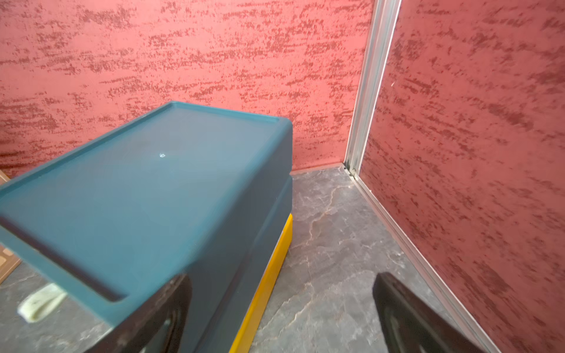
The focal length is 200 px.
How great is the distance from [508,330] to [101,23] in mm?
710

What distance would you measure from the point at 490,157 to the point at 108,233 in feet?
1.344

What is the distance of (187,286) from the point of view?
0.311 ft

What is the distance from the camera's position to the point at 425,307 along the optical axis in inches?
2.60

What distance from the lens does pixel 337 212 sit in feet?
1.349

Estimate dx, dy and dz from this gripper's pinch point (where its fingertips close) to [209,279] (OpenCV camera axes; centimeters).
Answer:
(-4.6, 1.4, 3.4)

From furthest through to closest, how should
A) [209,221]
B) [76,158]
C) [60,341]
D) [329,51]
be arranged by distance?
[329,51] → [60,341] → [76,158] → [209,221]

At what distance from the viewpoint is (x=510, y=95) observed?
0.753 ft

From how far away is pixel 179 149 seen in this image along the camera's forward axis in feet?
0.639

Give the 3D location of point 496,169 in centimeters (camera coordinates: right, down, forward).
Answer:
(27.9, -0.3, 25.2)

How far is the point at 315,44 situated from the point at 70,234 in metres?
0.428

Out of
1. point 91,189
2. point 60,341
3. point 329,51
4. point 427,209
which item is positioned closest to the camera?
point 91,189

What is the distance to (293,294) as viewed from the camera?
0.301 metres

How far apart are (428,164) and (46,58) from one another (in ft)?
2.122

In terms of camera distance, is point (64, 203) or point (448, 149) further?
point (448, 149)

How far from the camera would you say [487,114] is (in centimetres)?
25.3

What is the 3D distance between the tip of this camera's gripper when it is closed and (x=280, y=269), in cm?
24.2

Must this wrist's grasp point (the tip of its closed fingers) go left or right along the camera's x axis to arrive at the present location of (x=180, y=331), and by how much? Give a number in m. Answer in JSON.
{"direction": "left", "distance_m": 0.045}

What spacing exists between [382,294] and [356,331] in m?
0.236

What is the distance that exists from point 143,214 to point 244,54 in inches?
12.96

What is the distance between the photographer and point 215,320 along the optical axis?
0.149 metres

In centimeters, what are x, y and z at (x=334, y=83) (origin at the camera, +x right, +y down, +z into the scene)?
(12.4, -18.5, 44.0)

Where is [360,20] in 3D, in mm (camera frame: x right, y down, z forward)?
(159, -274, 380)

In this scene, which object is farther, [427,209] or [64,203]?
[427,209]

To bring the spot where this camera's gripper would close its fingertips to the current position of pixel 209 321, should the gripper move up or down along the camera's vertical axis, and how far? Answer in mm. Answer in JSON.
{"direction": "down", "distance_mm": 46}

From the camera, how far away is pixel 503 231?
0.835 ft

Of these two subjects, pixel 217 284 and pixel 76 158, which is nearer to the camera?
pixel 217 284
